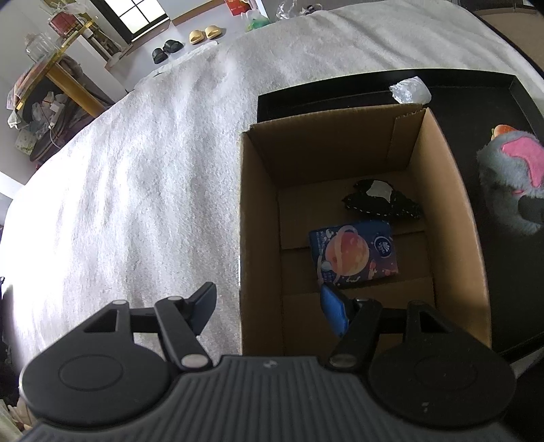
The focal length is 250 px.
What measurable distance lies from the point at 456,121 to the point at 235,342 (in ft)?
1.176

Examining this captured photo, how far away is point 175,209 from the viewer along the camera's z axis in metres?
0.314

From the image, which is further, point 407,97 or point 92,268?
point 92,268

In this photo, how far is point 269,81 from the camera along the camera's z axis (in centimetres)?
35.7

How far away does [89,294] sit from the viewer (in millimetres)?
320

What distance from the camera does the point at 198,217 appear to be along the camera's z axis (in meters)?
0.296

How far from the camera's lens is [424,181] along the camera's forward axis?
18.5 centimetres

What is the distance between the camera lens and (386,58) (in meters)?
0.305

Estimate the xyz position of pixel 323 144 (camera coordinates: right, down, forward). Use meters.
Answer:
(0.045, -0.068, 0.200)

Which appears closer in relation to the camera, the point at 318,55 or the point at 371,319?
the point at 371,319

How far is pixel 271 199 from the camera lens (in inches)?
9.12

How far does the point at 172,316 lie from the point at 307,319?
5.92 inches

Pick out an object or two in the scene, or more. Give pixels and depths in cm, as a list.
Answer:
- white fluffy blanket [153,170]: 36.6 cm
- blue tissue pack [357,252]: 19.6 cm
- open cardboard box [442,211]: 15.8 cm

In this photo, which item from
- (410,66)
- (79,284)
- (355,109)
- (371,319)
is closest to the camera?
(371,319)

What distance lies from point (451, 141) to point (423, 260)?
0.149 meters

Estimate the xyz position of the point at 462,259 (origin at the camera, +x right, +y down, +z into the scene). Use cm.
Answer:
(12.8, 2.2, 13.2)

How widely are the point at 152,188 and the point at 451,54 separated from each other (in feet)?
1.791

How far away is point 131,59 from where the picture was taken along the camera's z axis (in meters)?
1.817
